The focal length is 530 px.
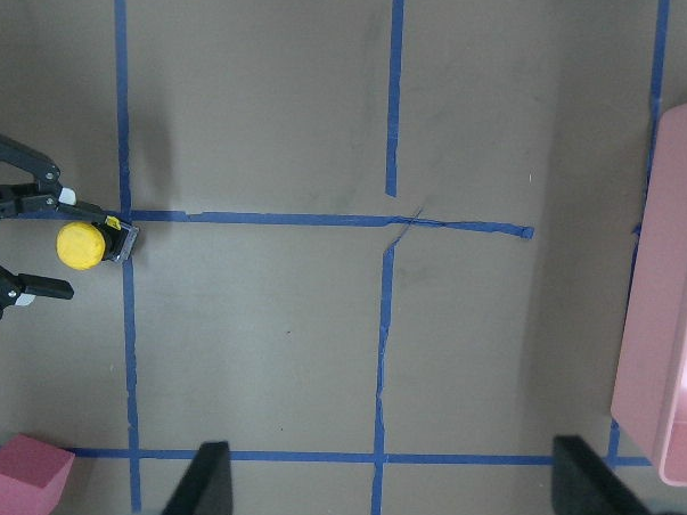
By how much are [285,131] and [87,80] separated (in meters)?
0.178

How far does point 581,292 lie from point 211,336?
13.86 inches

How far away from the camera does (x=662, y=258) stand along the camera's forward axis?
0.446 meters

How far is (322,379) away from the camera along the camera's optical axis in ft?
1.669

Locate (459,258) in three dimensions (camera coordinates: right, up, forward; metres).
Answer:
(0.108, -0.001, 0.491)

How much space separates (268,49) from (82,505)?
0.476 metres

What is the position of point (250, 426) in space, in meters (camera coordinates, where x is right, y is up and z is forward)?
(-0.091, -0.165, 0.515)

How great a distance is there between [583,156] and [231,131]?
317 millimetres

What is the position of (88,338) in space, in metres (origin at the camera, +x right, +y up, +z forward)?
(-0.241, -0.077, 0.501)

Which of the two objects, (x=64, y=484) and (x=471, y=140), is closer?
(x=471, y=140)

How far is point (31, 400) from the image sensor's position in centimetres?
51.0

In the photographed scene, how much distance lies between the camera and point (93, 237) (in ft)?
1.340

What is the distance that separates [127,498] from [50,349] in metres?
0.167

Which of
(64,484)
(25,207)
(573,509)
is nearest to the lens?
(573,509)

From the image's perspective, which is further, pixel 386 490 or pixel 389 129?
pixel 386 490

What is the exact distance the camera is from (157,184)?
1.570 ft

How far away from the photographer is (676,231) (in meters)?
0.431

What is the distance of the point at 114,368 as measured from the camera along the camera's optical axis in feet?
1.658

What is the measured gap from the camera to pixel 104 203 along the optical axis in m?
0.481

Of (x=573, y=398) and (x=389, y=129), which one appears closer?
(x=389, y=129)

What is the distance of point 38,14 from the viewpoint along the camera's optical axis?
45.5cm

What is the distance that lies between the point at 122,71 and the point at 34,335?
259 millimetres

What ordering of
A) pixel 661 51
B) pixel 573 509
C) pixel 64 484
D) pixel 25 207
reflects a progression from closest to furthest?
pixel 573 509, pixel 25 207, pixel 661 51, pixel 64 484
